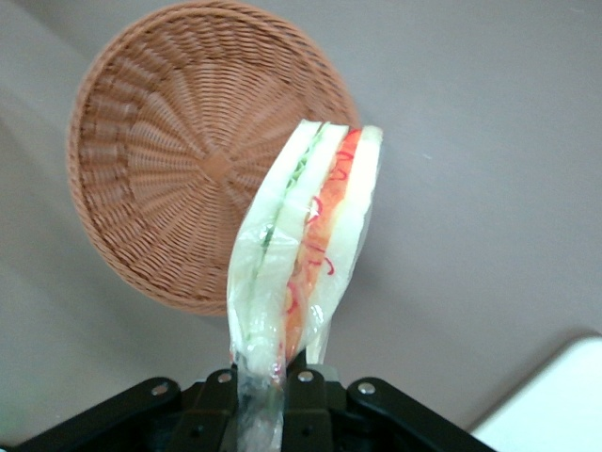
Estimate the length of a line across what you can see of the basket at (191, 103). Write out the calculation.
True size ≈ 28.8 cm
Opposite edges: (107, 262), (278, 17)
Size in the image = √((278 - 107)² + (262 - 17)²) = 299 px
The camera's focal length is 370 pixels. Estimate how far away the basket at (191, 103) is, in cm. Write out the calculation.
Depth = focal length · true size / size in the image = 370 · 28.8 / 299 = 35.6 cm
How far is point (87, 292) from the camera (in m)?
0.445
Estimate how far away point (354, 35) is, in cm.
36.3
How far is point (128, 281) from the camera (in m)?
0.374
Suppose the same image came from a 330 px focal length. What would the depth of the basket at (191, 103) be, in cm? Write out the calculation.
Depth = focal length · true size / size in the image = 330 · 28.8 / 299 = 31.8 cm
